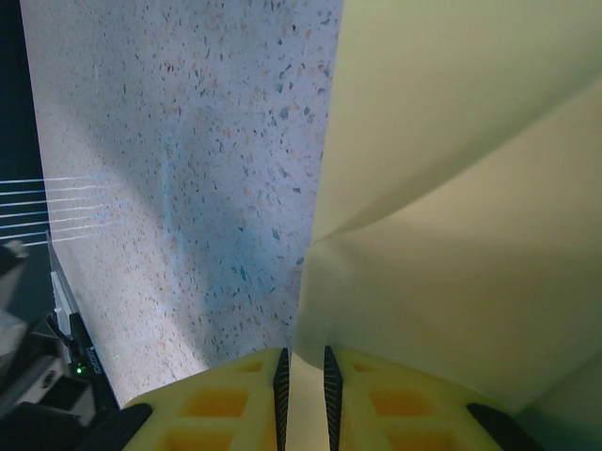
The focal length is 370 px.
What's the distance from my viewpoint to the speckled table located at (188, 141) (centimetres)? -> 14.8 centimetres
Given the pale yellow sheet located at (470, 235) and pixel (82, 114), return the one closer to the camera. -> the pale yellow sheet located at (470, 235)
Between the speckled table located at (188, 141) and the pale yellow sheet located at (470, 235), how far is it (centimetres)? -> 12.0 centimetres
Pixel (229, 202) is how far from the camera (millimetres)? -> 130 millimetres
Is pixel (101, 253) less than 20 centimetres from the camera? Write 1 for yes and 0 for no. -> 0
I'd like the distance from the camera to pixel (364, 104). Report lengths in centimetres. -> 7.5 centimetres
